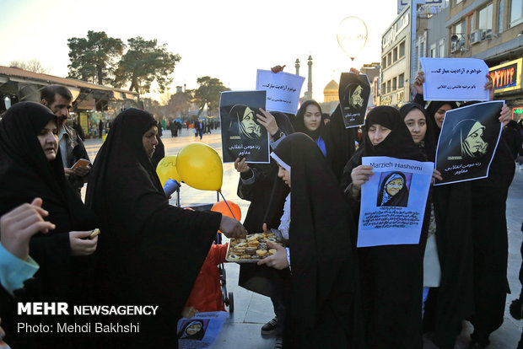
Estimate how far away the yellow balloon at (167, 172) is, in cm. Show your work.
Edge pixels: (173, 155), (178, 182)
Actual size ≈ 30.6 cm
Size in the image = √((178 − 173)² + (182 − 155)²) = 27 px
Focal length ≈ 380 px
Depth = focal length × actual size ÷ size in the image = 380 × 30.6 ÷ 27 = 430.7 cm
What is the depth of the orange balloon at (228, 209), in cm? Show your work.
Edge pixels: (212, 206), (241, 217)
Actual size ≈ 32.7 cm
Size in the image = √((241 − 212)² + (217 − 206)²) = 31 px
Depth = focal length × actual size ÷ size in the image = 380 × 32.7 ÷ 31 = 400.8 cm
